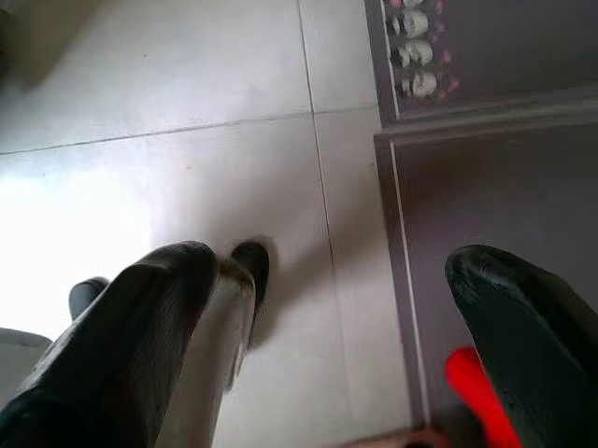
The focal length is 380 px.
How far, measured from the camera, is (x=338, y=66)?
2.128 feet

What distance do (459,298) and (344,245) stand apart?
56.5 centimetres

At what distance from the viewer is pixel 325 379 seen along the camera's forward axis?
26.35 inches

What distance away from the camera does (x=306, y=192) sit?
65.4cm

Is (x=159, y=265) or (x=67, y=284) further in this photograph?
(x=67, y=284)

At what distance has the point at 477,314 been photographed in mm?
87

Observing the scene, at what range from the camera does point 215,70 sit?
64.3 centimetres

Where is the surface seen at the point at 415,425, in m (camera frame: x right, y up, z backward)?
(0.214, -0.382, -0.682)

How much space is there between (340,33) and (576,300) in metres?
0.67

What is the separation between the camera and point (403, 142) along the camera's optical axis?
2.156 feet

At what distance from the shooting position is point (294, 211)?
0.65m

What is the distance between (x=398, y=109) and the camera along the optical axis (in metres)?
0.66

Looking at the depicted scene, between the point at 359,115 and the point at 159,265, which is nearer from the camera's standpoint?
the point at 159,265

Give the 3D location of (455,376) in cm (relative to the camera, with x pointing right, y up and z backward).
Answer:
(27.5, -27.8, -64.9)

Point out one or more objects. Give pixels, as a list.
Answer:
- dark mat (485, 214)

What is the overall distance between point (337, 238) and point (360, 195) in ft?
0.28

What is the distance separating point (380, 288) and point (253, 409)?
0.32m
